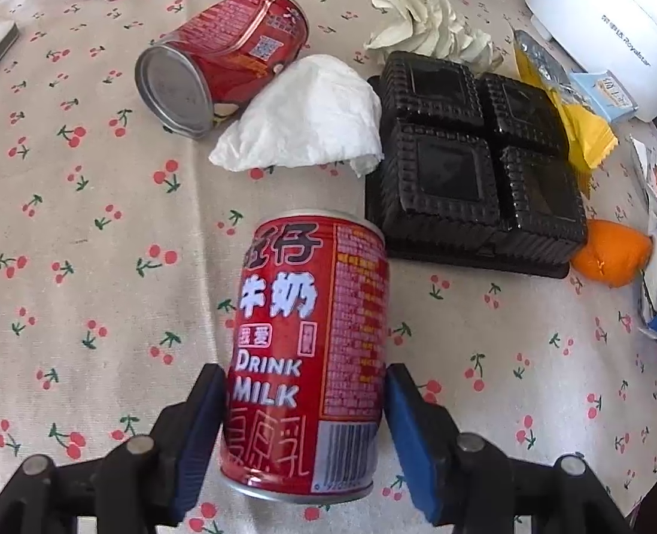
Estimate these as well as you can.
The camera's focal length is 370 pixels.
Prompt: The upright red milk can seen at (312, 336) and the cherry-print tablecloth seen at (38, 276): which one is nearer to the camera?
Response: The upright red milk can.

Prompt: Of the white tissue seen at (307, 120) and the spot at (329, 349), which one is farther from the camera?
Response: The white tissue seen at (307, 120).

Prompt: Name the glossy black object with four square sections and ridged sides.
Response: Black plastic tray

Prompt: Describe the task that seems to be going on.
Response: The gripper is grasping a red drink can on the table.

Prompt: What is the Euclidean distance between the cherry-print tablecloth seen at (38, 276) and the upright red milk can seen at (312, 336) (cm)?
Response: 13.1cm.

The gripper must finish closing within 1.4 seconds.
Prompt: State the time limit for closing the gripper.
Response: The gripper must finish closing within 1.4 seconds.

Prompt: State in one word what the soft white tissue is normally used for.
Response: Wiping

